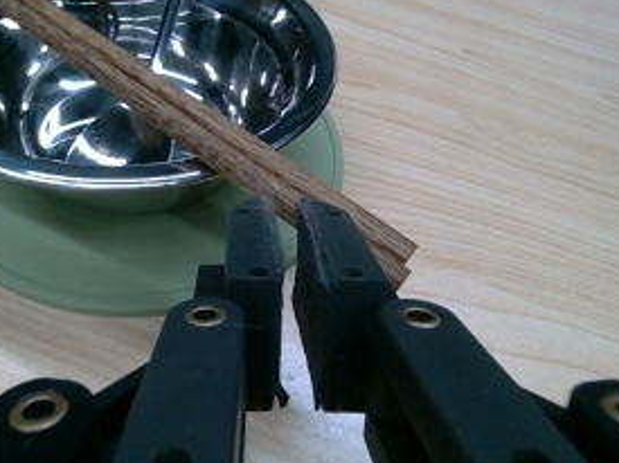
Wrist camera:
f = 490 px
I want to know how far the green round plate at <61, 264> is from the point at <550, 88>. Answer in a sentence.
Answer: The segment joining the green round plate at <61, 264> and the point at <550, 88> has a length of 25.8 cm.
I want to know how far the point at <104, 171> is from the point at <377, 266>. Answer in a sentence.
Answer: The segment joining the point at <104, 171> and the point at <377, 266> has a length of 7.1 cm.
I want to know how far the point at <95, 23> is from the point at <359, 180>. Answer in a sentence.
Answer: The segment joining the point at <95, 23> and the point at <359, 180> has a length of 12.4 cm.
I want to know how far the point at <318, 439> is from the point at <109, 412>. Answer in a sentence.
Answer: The segment joining the point at <318, 439> and the point at <109, 412> has a length of 8.7 cm.
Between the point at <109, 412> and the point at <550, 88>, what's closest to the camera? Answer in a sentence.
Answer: In the depth comparison of the point at <109, 412> and the point at <550, 88>, the closer one is the point at <109, 412>.
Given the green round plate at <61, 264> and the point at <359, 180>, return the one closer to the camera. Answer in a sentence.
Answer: Of the green round plate at <61, 264> and the point at <359, 180>, the one in front from the camera's view is the green round plate at <61, 264>.
